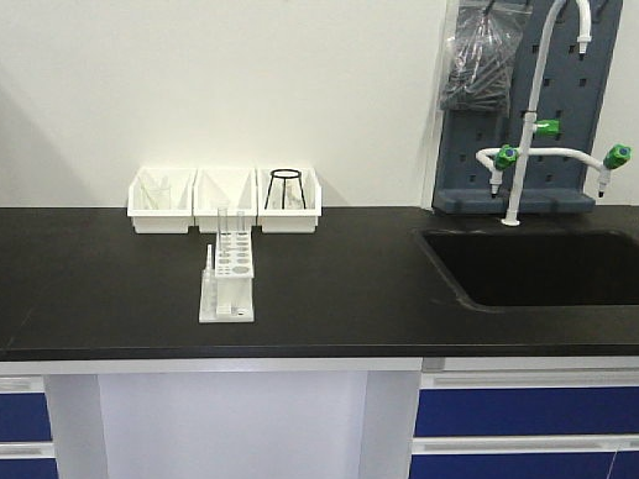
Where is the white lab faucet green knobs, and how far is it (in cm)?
(495, 164), 133.8 cm
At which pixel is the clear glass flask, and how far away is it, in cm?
(286, 193), 160.3 cm
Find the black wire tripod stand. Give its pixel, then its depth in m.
(284, 178), 1.629 m
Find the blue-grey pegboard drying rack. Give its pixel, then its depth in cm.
(572, 83), 154.9 cm
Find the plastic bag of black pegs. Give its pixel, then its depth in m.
(485, 35), 1.492 m
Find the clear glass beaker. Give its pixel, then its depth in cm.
(155, 193), 162.6 cm
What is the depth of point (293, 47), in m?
1.533
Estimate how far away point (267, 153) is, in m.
1.631
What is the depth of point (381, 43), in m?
1.532
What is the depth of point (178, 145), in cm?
162.4
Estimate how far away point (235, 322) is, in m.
1.099
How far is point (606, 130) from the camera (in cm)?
159.8
